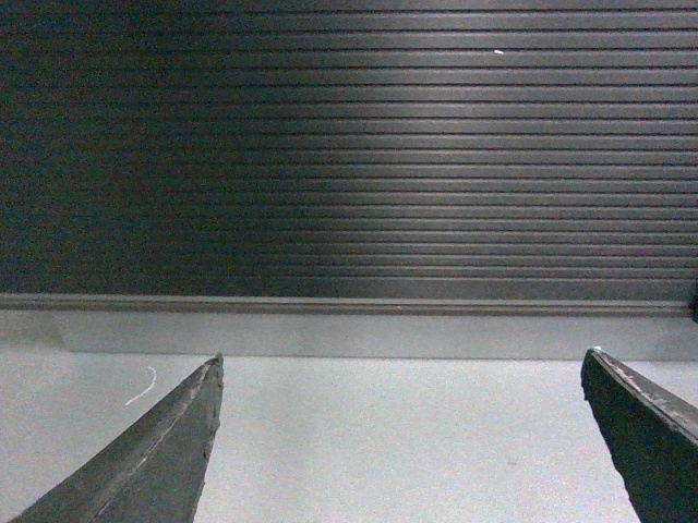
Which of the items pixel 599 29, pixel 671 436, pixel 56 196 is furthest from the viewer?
pixel 56 196

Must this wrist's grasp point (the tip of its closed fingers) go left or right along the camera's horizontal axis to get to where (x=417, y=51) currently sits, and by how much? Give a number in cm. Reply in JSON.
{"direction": "right", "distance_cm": 7.1}

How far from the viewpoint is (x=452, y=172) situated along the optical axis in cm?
66.0

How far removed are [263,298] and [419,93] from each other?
17.22 inches

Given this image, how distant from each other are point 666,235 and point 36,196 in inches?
40.02

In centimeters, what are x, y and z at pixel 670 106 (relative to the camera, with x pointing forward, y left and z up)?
(60.3, -43.2, 22.8)

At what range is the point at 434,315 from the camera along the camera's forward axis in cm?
80.7

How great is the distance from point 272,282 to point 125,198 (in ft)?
0.888

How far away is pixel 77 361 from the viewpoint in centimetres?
93.0

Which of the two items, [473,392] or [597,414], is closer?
[597,414]

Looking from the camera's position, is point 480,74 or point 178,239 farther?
point 178,239

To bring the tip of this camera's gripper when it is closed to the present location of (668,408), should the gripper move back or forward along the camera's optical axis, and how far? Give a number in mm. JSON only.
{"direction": "back", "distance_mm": 24}

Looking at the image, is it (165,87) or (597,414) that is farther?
(165,87)

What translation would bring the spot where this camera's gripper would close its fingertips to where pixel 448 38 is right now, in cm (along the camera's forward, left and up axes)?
(47.8, -11.2, 33.2)

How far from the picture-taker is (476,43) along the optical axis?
22.84 inches

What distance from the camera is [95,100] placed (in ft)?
2.080

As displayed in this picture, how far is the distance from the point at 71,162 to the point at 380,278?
0.524 metres

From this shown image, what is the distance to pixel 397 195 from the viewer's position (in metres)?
0.681

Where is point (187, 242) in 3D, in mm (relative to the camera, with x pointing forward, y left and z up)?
(735, 287, 47)

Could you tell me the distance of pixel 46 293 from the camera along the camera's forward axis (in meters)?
0.818

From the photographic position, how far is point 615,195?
2.186 feet

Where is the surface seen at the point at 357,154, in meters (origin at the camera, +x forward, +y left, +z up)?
(0.652, 0.001, 0.174)

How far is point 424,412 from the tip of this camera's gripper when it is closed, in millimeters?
749

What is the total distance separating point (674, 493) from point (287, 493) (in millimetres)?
684

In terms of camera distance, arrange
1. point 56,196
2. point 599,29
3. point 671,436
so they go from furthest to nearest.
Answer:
1. point 56,196
2. point 599,29
3. point 671,436

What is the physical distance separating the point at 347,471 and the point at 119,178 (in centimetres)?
58.9

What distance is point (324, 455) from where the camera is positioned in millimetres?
721
